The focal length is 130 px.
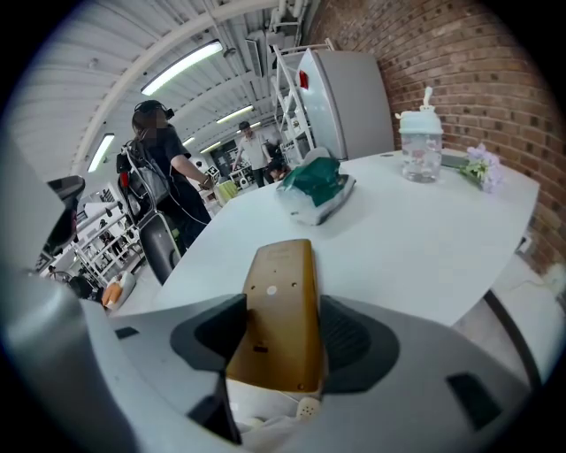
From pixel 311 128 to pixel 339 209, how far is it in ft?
4.47

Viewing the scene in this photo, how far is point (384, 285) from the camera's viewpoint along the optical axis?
9.8 centimetres

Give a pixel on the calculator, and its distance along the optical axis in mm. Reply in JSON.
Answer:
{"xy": [278, 304], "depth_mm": 100}

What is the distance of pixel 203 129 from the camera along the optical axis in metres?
3.87

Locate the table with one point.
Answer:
[416, 234]

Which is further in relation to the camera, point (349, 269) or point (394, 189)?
point (394, 189)

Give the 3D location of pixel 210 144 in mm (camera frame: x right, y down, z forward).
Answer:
(-3191, -3636, 4802)

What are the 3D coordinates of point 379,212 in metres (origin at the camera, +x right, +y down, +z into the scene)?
(0.148, -0.024, 0.180)

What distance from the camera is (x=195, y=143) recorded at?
4474 millimetres

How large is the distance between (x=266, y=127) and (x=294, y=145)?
427.8 cm

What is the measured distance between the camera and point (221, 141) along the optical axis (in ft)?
15.78

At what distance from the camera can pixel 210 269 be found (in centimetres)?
20.2

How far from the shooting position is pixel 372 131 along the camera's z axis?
2.544 feet

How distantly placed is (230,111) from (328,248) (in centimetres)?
576.9

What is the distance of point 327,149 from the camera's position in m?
1.03

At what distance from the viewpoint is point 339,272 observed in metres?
0.13

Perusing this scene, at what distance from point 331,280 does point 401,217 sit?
0.469 feet

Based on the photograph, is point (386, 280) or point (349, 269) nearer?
point (386, 280)

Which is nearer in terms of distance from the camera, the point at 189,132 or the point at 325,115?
the point at 325,115
